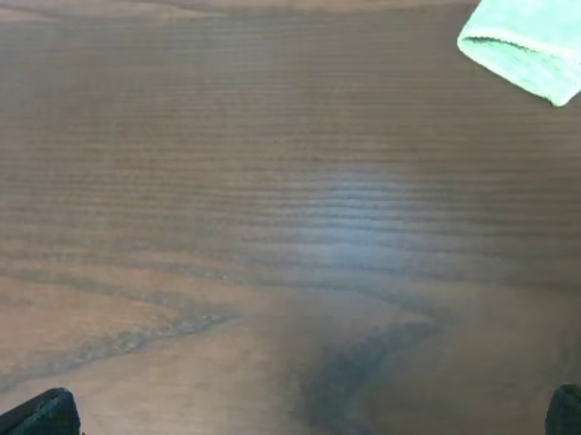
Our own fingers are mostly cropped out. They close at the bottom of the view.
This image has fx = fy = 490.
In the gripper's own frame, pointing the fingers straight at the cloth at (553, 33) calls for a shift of 123 mm right and 69 mm up.
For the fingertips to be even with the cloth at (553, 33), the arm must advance 193 mm.
